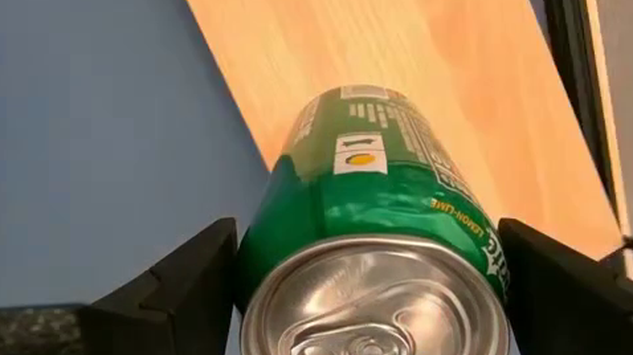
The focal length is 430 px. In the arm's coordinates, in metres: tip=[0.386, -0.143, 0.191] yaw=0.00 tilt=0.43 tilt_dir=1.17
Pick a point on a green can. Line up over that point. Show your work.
Green can: at (371, 265)
Spot straight below the gripper: (371, 241)
Gap right in the picture ≈ -0.008 m
Gap up in the picture ≈ 0.000 m
Picture right, in the arm's axes = (cos(yaw), sin(yaw)) = (cos(0.00), sin(0.00)) = (1.000, 0.000)
Picture up, in the arm's axes = (-sin(yaw), cos(yaw)) = (0.000, 1.000)
Move = gap right * picture right + gap up * picture up = -0.008 * (1.000, 0.000) + 0.000 * (0.000, 1.000) = (-0.008, 0.000) m
Target = tip + move = (0.386, -0.143) + (-0.008, 0.000) = (0.378, -0.143) m
Distance to move = sqrt((-0.008)^2 + 0.000^2) = 0.008 m
Lined up to begin with (within 0.02 m)? 0.008 < 0.02, so yes
